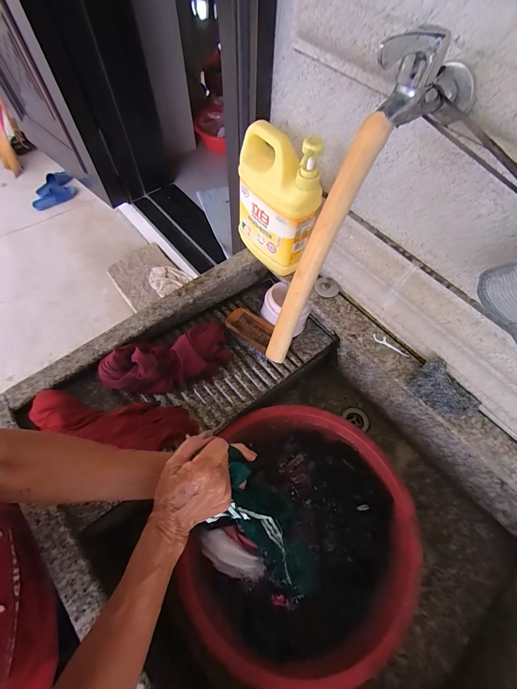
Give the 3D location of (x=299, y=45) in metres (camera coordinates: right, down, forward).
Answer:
(0.050, -0.372, 0.377)

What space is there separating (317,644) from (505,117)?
0.648 m

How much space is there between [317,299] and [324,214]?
1.019ft

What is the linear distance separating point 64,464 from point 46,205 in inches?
80.82

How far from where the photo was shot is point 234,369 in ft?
1.914

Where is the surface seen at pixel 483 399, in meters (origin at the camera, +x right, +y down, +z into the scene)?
(0.342, 0.084, 0.461)

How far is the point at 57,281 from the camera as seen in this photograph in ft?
5.226

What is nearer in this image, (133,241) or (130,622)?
(130,622)

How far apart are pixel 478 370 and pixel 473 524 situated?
0.357 m

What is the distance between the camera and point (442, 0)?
25.8cm

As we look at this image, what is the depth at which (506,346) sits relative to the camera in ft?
1.266

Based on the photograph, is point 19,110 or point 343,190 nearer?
point 343,190

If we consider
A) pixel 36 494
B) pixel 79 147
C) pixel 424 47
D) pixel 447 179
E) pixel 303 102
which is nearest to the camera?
pixel 424 47

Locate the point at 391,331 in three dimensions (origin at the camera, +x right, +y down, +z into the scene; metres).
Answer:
(0.235, -0.023, 0.536)

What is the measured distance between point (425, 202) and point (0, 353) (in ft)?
5.407

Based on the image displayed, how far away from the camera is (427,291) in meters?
0.429

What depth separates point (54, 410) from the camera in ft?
1.425

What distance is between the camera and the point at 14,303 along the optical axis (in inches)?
55.55

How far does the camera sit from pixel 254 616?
0.436 meters

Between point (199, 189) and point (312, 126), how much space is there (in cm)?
116.9

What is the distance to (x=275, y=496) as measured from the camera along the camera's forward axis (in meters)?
0.517

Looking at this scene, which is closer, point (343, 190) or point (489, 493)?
point (343, 190)

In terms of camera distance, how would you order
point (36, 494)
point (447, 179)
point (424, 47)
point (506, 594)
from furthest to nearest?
point (506, 594) > point (447, 179) > point (36, 494) > point (424, 47)
